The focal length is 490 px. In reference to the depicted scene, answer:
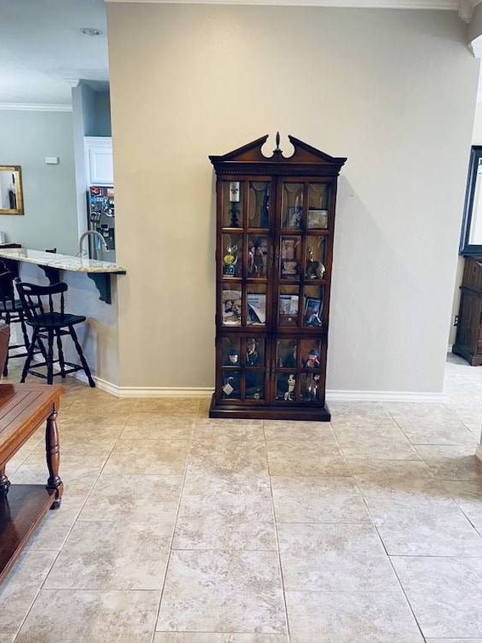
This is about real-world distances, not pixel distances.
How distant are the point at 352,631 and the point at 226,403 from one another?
1.89 m

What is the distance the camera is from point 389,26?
327cm

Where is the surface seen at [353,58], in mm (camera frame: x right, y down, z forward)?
(749, -1757, 3298)

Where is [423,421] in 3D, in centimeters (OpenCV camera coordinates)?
(127, 70, 341)

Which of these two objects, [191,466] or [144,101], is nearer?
[191,466]

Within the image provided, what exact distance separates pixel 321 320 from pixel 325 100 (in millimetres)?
1489

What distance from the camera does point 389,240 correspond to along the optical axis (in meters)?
3.52

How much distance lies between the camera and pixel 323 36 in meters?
3.27

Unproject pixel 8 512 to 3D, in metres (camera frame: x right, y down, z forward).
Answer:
(-0.99, 0.81, 2.05)

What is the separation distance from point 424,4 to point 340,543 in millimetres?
3308

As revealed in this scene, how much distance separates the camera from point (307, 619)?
1.67 metres

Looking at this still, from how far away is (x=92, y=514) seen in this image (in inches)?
87.8

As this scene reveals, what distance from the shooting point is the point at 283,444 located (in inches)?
118

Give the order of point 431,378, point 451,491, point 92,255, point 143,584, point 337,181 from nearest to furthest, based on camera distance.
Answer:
point 143,584 < point 451,491 < point 337,181 < point 431,378 < point 92,255

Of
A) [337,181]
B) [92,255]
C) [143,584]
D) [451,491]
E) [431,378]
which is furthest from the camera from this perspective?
[92,255]

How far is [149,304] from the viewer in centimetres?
360

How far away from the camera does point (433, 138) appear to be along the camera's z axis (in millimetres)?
3408

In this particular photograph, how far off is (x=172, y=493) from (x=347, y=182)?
2345 millimetres

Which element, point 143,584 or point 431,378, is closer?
point 143,584

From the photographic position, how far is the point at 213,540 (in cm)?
207

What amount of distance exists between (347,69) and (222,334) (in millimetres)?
1967

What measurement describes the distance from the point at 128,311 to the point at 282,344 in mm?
1169

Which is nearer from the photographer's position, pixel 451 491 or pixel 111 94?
pixel 451 491
